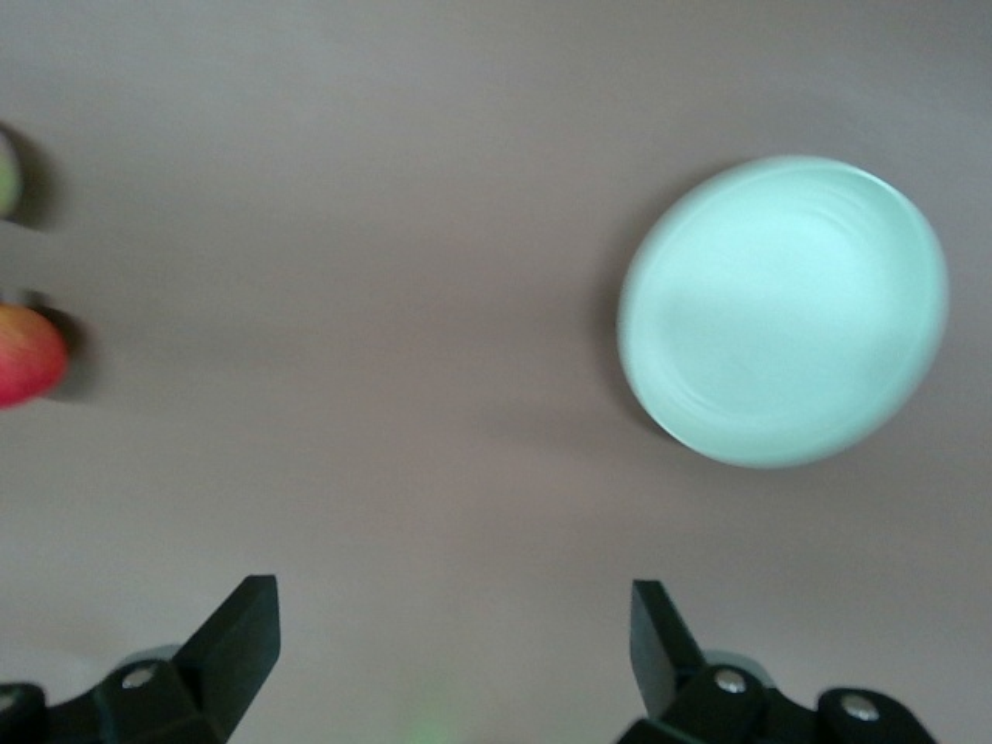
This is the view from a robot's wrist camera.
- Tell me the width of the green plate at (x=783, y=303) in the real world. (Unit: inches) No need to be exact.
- 9 inches
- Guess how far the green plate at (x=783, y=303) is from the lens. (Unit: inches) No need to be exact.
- 18 inches
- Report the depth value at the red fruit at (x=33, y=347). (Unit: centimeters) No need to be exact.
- 43 centimeters
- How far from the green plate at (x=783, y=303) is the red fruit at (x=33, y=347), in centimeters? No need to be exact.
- 55 centimeters
